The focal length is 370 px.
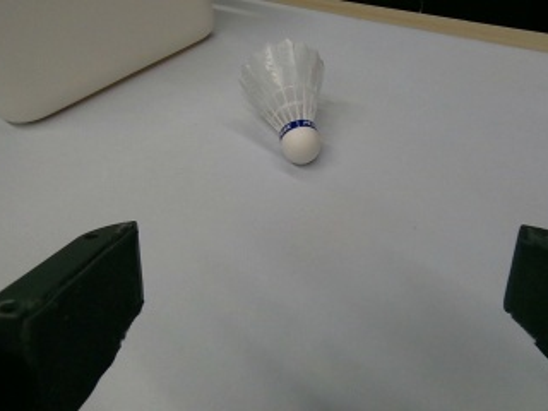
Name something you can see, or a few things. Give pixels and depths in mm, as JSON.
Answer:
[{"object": "stiff rounded cork", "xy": [300, 144], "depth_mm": 234}, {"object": "white feathered shuttlecock", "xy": [291, 96], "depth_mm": 244}]

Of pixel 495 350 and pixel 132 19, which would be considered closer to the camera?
pixel 495 350

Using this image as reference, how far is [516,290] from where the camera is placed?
0.269 feet

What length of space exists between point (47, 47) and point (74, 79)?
0.033 meters

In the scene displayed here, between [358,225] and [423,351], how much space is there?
0.073 m

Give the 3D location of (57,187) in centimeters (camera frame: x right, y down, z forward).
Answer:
(-15.3, -1.3, 26.6)

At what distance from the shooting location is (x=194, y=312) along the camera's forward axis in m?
0.180

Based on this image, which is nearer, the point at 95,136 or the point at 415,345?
the point at 415,345

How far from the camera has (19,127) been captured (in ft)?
1.106

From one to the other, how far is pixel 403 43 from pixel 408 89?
0.089 m

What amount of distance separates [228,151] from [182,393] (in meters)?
0.164

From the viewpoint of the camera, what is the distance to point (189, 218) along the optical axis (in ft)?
0.743

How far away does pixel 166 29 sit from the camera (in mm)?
375

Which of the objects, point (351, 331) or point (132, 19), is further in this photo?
point (132, 19)

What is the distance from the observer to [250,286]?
0.185 metres

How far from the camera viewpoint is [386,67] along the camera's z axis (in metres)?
0.328

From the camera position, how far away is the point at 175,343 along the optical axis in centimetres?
17.0

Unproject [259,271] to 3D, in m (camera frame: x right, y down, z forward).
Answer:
(-0.007, 0.034, 0.191)
